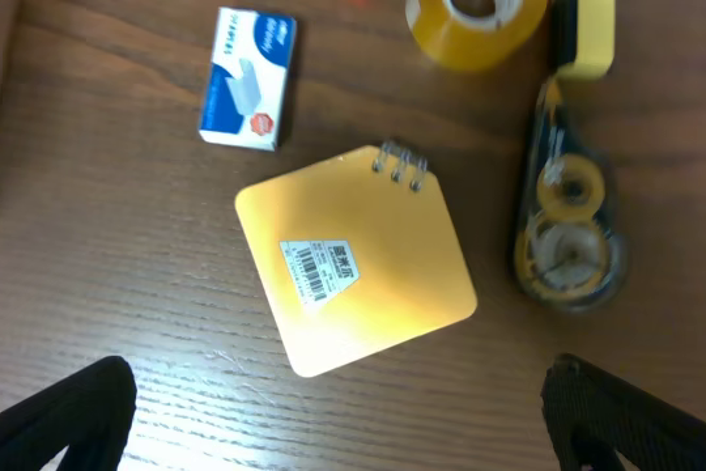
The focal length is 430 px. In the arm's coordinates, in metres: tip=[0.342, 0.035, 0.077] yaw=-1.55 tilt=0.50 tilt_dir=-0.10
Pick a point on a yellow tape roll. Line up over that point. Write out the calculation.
Yellow tape roll: at (470, 41)
Where the gripper would land: (321, 334)
Gap right in the picture ≈ 0.059 m
Gap up in the picture ≈ 0.119 m
Picture right, in the arm's axes = (cos(yaw), sin(yaw)) = (cos(-1.55), sin(-1.55)) = (0.021, -1.000)
Picture up, in the arm's axes = (-sin(yaw), cos(yaw)) = (1.000, 0.021)
Move = gap right · picture right + gap up · picture up = 0.059 · (0.021, -1.000) + 0.119 · (1.000, 0.021) = (0.120, -0.057) m
Goal = tip + move = (0.342, 0.035) + (0.120, -0.057) = (0.462, -0.022) m
Distance to move = √(0.120² + (-0.057)²) = 0.133 m
Lined up before the move (within 0.02 m)? 0.133 ≥ 0.02, so no
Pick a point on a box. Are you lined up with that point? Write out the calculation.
Box: at (254, 33)
Where the gripper would land: (321, 334)
Gap right in the picture ≈ -0.029 m
Gap up in the picture ≈ 0.119 m
Picture right, in the arm's axes = (cos(yaw), sin(yaw)) = (cos(-1.55), sin(-1.55)) = (0.021, -1.000)
Picture up, in the arm's axes = (-sin(yaw), cos(yaw)) = (1.000, 0.021)
Move = gap right · picture right + gap up · picture up = -0.029 · (0.021, -1.000) + 0.119 · (1.000, 0.021) = (0.118, 0.031) m
Goal = tip + move = (0.342, 0.035) + (0.118, 0.031) = (0.460, 0.066) m
Distance to move = √(0.118² + 0.031²) = 0.122 m
Lined up (within 0.02 m)? 0.122 ≥ 0.02, so no
